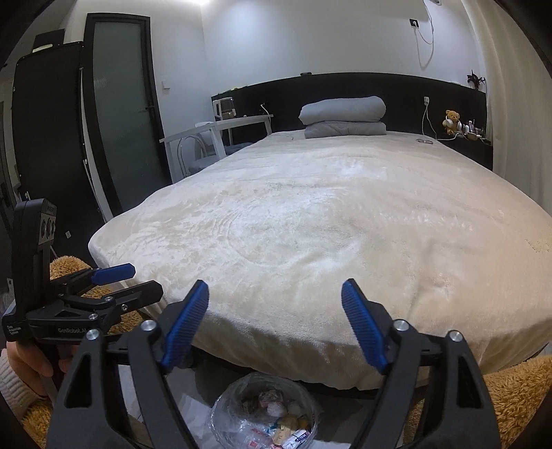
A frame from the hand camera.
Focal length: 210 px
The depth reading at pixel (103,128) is 100 centimeters.
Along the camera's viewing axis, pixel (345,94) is 159 centimeters out.
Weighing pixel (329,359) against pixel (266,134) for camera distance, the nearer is pixel (329,359).
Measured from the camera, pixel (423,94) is 129 centimeters away.
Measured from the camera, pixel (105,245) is 43 centimeters away.
